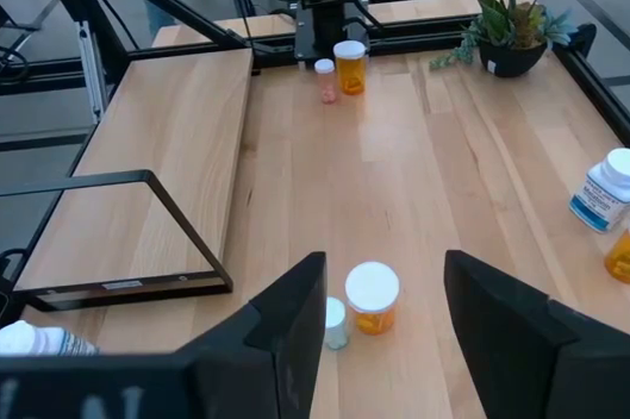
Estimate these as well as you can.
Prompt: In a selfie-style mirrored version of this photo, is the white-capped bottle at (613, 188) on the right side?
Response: no

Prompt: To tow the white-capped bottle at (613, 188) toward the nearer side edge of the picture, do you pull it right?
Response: yes

